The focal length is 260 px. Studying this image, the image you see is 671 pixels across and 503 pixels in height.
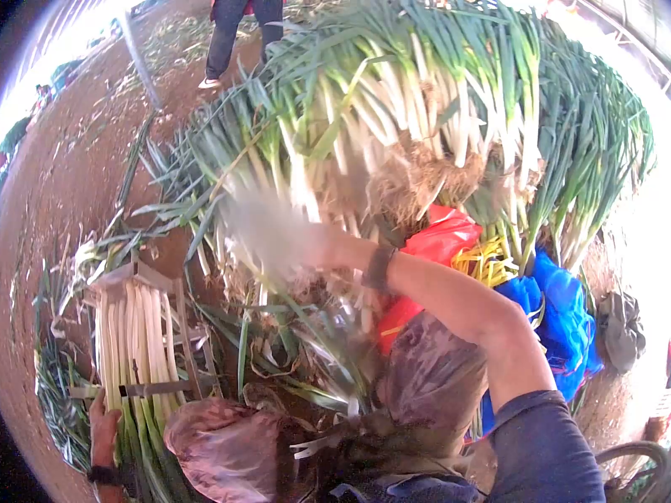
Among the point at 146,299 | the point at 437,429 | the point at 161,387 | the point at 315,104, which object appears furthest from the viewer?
the point at 315,104

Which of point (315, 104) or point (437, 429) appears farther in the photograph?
point (315, 104)

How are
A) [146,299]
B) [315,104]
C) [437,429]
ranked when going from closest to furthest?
1. [437,429]
2. [146,299]
3. [315,104]

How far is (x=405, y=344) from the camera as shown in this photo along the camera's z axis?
0.414 meters

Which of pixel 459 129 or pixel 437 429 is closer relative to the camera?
pixel 437 429

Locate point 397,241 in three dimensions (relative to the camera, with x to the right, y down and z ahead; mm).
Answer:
(171, -28, 702)

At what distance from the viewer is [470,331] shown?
0.961 ft

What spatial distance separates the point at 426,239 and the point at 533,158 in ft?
1.378

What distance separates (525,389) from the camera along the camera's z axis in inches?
6.94

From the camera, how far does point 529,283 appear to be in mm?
659

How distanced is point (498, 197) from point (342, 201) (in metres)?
0.459

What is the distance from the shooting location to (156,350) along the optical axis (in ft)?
1.645

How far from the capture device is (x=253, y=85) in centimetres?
73.7

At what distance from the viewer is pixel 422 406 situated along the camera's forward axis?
1.184ft

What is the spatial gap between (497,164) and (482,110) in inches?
6.68

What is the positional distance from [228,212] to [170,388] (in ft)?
1.814

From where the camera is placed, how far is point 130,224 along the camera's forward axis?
917 millimetres

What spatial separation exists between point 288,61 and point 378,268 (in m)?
0.787

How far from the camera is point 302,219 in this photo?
2.056 ft

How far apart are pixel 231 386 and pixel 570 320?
115.4 centimetres

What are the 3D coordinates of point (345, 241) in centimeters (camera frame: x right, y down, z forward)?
(1.5, -1.5, 38.4)

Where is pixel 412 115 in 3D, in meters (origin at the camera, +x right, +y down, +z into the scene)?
(0.188, -0.347, 0.568)
